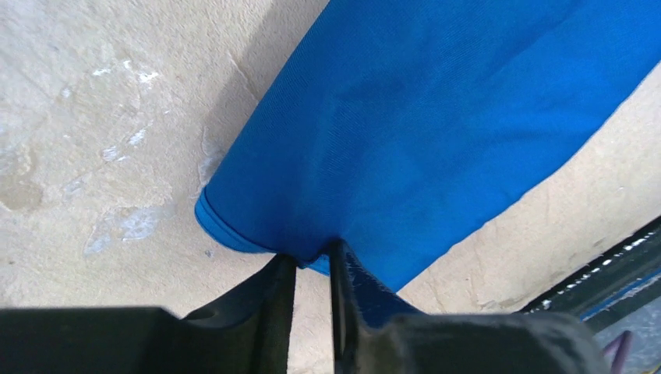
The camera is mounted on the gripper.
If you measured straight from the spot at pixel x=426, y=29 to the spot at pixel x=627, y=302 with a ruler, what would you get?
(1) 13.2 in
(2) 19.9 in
1
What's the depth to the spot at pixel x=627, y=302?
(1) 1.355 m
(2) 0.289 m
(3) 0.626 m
2
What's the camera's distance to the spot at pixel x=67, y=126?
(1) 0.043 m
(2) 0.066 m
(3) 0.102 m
3
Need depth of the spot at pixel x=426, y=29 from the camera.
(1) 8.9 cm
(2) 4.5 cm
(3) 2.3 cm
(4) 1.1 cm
1
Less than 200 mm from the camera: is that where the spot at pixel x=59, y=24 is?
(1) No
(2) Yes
2
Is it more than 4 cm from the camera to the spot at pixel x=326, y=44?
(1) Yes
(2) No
1
